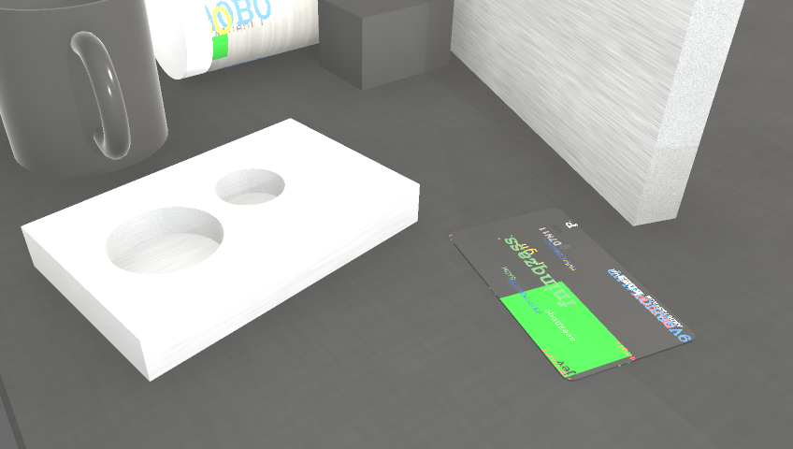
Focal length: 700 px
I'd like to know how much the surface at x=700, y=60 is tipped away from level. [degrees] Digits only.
90
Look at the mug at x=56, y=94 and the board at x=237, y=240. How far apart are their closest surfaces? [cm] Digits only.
1.5
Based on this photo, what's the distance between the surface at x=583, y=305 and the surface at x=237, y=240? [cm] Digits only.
12.6
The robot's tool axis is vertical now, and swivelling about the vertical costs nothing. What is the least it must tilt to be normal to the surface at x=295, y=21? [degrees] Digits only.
85
